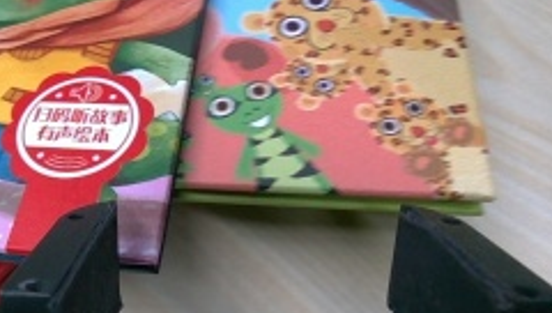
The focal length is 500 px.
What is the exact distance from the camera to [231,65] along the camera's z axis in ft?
0.458

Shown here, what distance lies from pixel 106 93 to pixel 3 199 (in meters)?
0.044

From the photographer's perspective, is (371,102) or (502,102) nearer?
(371,102)

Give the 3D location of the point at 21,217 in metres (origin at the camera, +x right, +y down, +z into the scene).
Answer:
(-0.050, 0.012, 0.092)

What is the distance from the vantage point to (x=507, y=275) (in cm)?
7.2

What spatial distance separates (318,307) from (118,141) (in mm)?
67

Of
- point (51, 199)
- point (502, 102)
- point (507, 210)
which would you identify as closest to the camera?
point (51, 199)

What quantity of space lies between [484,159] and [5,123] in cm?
11.1

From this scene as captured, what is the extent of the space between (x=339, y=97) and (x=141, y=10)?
6.3 cm

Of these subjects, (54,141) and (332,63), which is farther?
(332,63)

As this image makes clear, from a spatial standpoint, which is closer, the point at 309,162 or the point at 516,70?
the point at 309,162

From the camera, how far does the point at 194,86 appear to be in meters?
0.135

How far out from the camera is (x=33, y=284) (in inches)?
2.37

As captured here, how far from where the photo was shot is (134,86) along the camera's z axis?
13.0cm

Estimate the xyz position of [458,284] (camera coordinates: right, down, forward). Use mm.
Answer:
(27, 19, 77)

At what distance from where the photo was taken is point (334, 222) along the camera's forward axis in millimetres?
147

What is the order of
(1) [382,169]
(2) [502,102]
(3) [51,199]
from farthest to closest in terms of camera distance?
(2) [502,102], (1) [382,169], (3) [51,199]

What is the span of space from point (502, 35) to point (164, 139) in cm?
13.1

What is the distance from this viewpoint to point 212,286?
0.442 ft

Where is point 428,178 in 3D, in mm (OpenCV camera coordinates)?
(35, 5, 121)

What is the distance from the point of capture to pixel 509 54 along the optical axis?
0.185 metres

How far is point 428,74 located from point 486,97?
4.4 cm

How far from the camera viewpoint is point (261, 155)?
0.404ft
